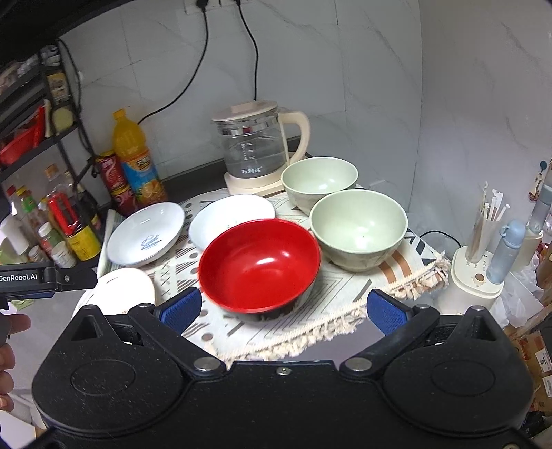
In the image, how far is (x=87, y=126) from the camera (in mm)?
478

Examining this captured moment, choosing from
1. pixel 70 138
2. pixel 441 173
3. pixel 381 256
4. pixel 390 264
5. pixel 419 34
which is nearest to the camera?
pixel 381 256

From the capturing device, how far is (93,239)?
0.46 m

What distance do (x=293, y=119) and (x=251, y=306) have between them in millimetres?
389

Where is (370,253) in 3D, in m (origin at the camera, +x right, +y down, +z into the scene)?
(0.113, 0.033, 0.315)

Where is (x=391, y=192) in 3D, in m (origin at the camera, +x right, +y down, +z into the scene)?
(0.473, -0.152, 1.036)

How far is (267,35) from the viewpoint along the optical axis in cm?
53.1

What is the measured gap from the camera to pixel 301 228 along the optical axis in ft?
1.18

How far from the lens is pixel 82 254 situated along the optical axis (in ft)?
1.49

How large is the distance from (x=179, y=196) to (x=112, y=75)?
1.233 feet

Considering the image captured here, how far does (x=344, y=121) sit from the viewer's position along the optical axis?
0.76 m

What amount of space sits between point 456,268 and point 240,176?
2.146 ft

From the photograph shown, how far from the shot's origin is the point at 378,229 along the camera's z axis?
413mm

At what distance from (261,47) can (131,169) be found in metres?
0.45

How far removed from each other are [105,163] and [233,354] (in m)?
0.53

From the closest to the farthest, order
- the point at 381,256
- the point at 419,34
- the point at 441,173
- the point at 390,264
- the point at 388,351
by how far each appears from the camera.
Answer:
the point at 388,351
the point at 381,256
the point at 390,264
the point at 419,34
the point at 441,173

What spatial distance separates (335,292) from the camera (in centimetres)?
36.2

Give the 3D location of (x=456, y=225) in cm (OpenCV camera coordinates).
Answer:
(71.7, -1.0, 88.2)

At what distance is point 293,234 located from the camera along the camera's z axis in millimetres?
374

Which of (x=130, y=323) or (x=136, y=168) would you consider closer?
(x=130, y=323)

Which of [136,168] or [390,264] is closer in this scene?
[390,264]

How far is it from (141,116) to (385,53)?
77.2 cm

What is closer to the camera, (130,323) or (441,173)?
(130,323)
